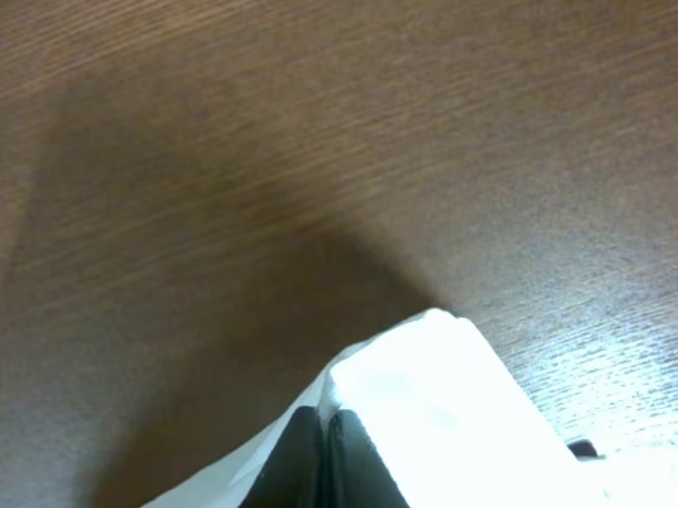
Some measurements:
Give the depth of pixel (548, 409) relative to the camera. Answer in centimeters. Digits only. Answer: 25
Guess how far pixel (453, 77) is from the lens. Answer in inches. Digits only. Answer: 9
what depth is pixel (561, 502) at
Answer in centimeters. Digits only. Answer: 25
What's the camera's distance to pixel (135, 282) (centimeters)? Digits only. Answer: 23
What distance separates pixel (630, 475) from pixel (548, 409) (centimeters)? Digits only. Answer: 6
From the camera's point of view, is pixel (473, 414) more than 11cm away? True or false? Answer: True.
